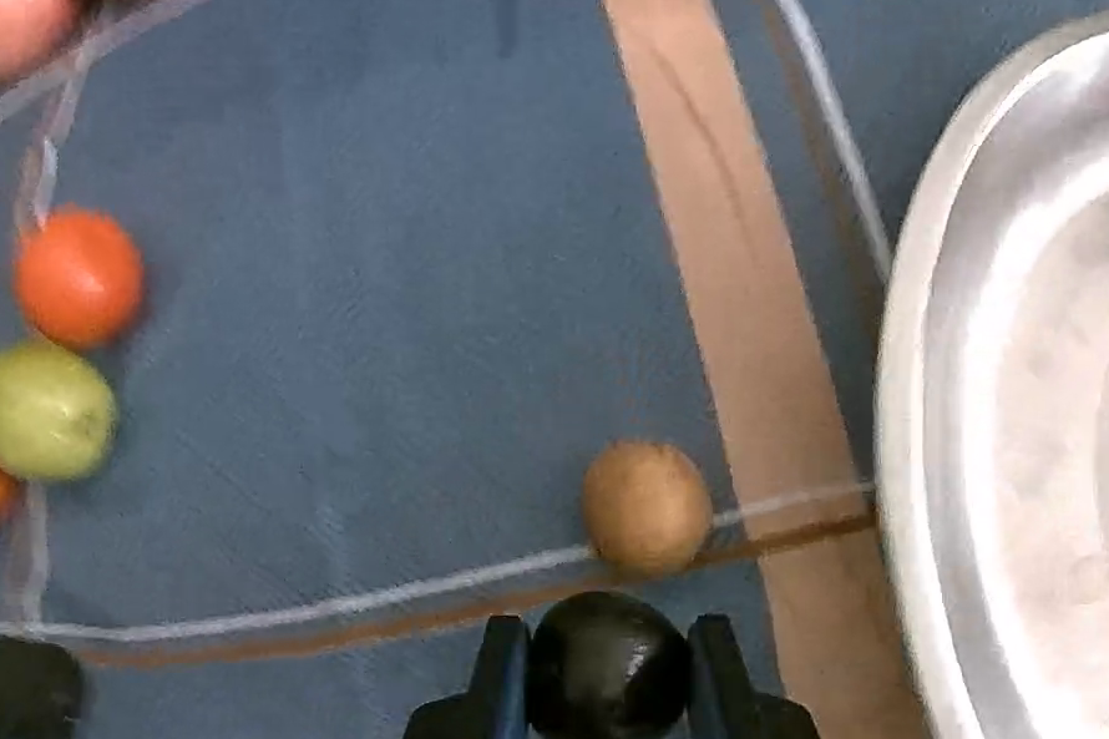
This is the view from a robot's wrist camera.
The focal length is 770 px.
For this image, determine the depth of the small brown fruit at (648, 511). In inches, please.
About 5.4 in.
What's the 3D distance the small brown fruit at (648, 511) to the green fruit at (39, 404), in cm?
About 15.1 cm.
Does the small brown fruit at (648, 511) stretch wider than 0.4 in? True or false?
True.
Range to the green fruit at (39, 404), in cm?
About 15.3 cm.
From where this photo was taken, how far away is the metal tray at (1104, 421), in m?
About 0.146 m.
